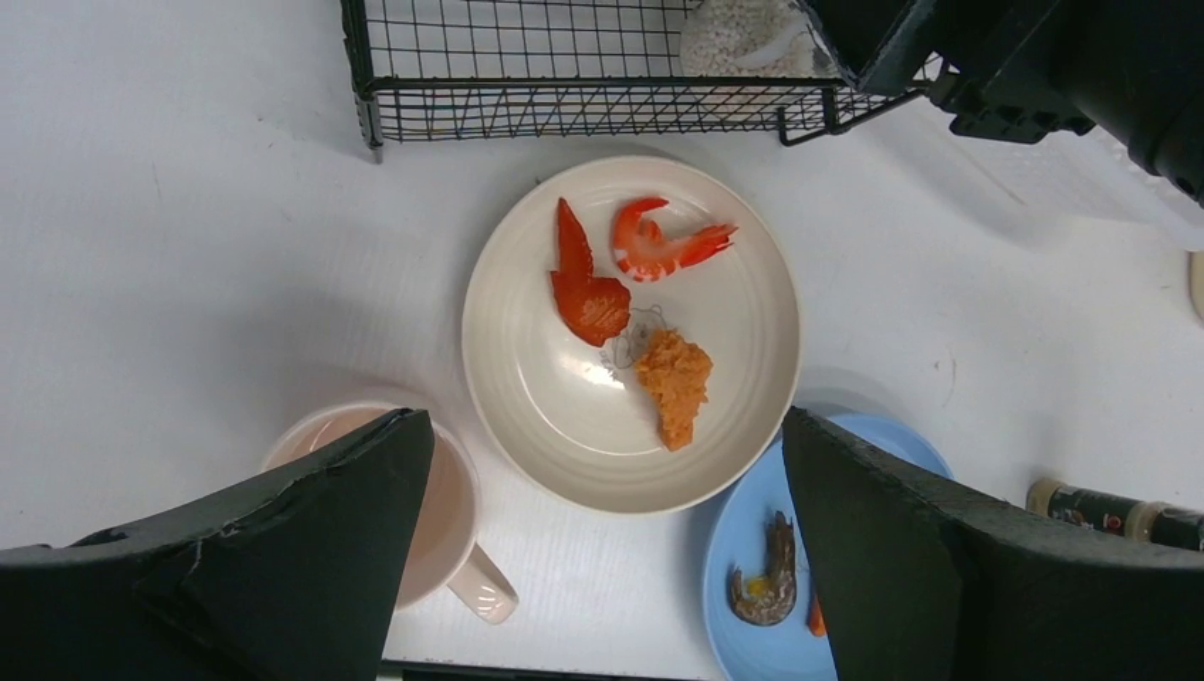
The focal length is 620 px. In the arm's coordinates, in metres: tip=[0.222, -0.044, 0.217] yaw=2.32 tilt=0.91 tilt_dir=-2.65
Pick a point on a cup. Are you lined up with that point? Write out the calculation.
Cup: pixel (449, 563)
Spot straight below the gripper: (497, 377)
Error right in the image ~ -0.029 m
Error up in the image ~ -0.073 m
Image right, in the arm's axes = (cos(yaw), sin(yaw)) = (cos(2.32), sin(2.32)) = (-0.681, 0.732)
Image up, in the arm's axes = (-sin(yaw), cos(yaw)) = (-0.732, -0.681)
Move = error right * image right + error up * image up = -0.029 * (-0.681, 0.732) + (-0.073) * (-0.732, -0.681) = (0.073, 0.028) m
Goal = tip + move = (0.222, -0.044) + (0.073, 0.028) = (0.295, -0.016) m
Distance to move = sqrt(0.073**2 + 0.028**2) = 0.078 m
Lined up (within 0.02 m)? 0.078 >= 0.02, so no
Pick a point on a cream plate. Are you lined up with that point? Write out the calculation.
Cream plate: pixel (565, 410)
Spot straight below the gripper: (497, 377)
Error right in the image ~ 0.039 m
Error up in the image ~ -0.020 m
Image right, in the arm's axes = (cos(yaw), sin(yaw)) = (cos(2.32), sin(2.32)) = (-0.681, 0.732)
Image up, in the arm's axes = (-sin(yaw), cos(yaw)) = (-0.732, -0.681)
Move = error right * image right + error up * image up = 0.039 * (-0.681, 0.732) + (-0.020) * (-0.732, -0.681) = (-0.012, 0.042) m
Goal = tip + move = (0.222, -0.044) + (-0.012, 0.042) = (0.210, -0.002) m
Distance to move = sqrt((-0.012)**2 + 0.042**2) = 0.044 m
Lined up (within 0.02 m)? 0.044 >= 0.02, so no
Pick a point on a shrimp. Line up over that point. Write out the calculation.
Shrimp: pixel (649, 256)
Spot straight below the gripper: (497, 377)
Error right in the image ~ 0.085 m
Error up in the image ~ 0.068 m
Image right, in the arm's axes = (cos(yaw), sin(yaw)) = (cos(2.32), sin(2.32)) = (-0.681, 0.732)
Image up, in the arm's axes = (-sin(yaw), cos(yaw)) = (-0.732, -0.681)
Move = error right * image right + error up * image up = 0.085 * (-0.681, 0.732) + 0.068 * (-0.732, -0.681) = (-0.108, 0.016) m
Goal = tip + move = (0.222, -0.044) + (-0.108, 0.016) = (0.114, -0.028) m
Distance to move = sqrt((-0.108)**2 + 0.016**2) = 0.109 m
Lined up before the move (within 0.02 m)? 0.109 >= 0.02, so no
